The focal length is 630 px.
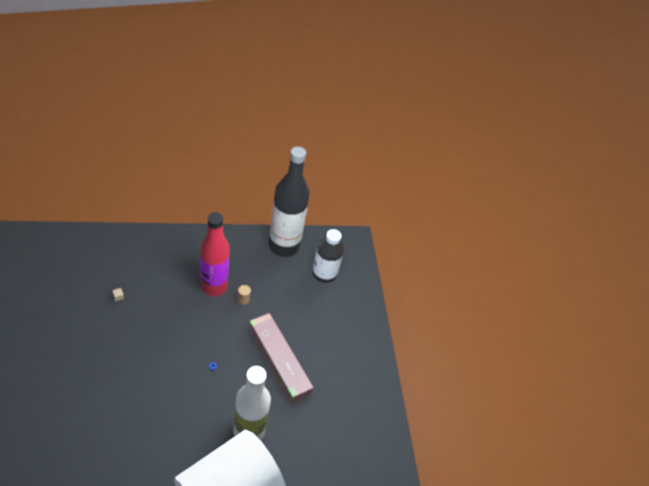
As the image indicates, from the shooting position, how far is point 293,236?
4.649 feet

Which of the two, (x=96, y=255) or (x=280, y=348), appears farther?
(x=96, y=255)

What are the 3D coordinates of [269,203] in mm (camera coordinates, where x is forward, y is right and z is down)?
(2501, -219, -157)

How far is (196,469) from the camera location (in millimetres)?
679

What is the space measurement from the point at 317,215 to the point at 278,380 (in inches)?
51.06

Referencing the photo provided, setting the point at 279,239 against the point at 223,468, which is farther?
the point at 279,239

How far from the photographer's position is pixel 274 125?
2800 mm

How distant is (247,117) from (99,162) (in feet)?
2.258

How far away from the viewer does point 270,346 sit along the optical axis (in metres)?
1.275

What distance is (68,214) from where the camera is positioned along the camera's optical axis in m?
2.318

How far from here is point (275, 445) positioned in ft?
3.891

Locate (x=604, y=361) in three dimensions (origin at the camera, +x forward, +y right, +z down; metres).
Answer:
(2.263, 0.981, 0.416)

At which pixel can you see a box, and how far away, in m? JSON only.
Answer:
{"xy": [280, 359], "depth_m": 1.261}

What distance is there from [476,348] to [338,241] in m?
1.063

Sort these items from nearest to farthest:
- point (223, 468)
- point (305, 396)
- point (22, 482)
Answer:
point (223, 468), point (22, 482), point (305, 396)

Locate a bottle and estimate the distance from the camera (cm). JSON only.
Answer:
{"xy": [290, 207], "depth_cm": 133.7}

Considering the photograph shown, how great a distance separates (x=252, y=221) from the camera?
2430 millimetres

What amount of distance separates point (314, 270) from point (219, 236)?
0.278m

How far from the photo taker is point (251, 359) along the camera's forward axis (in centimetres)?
129.1
